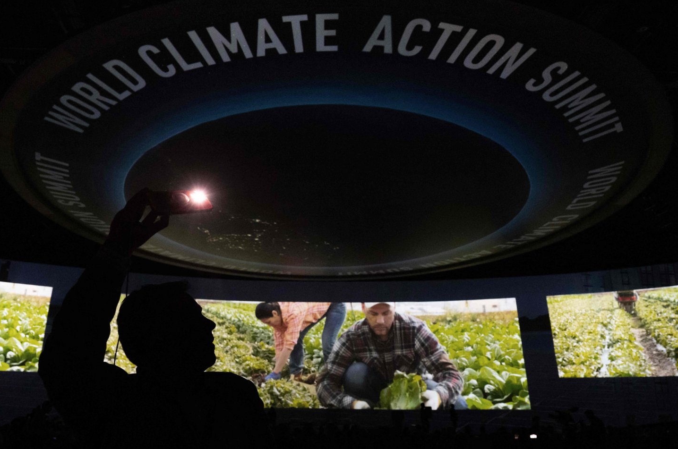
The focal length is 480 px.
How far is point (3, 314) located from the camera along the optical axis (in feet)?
54.3

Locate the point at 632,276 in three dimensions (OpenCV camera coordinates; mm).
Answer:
(10745, 1906, 17975)

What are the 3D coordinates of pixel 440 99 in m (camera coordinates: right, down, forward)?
(1.50, -1.86, 7.26)

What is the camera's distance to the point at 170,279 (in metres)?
18.4

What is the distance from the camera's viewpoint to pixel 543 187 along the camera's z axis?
9.79 metres

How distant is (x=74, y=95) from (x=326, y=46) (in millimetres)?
3610

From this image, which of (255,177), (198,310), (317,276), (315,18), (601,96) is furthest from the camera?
(317,276)

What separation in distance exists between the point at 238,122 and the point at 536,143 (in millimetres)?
4943

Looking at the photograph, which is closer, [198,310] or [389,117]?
[198,310]

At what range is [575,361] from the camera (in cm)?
1813

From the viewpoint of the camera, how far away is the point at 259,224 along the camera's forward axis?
36.8 feet

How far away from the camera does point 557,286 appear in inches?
747

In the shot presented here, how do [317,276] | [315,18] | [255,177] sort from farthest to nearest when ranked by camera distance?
[317,276] > [255,177] > [315,18]

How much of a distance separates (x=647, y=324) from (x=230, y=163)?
1611 centimetres

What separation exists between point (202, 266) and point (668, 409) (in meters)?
16.6

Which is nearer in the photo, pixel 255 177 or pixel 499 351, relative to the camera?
pixel 255 177

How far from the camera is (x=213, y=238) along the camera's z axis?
40.7 feet

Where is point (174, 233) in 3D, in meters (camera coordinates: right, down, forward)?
(-4.18, 0.24, 12.19)

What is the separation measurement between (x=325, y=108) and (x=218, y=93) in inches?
65.5

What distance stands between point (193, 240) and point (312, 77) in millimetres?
7259

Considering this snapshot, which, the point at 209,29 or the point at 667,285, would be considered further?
the point at 667,285

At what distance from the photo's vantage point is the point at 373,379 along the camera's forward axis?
60.1 ft

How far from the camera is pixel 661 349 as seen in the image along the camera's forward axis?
55.7ft
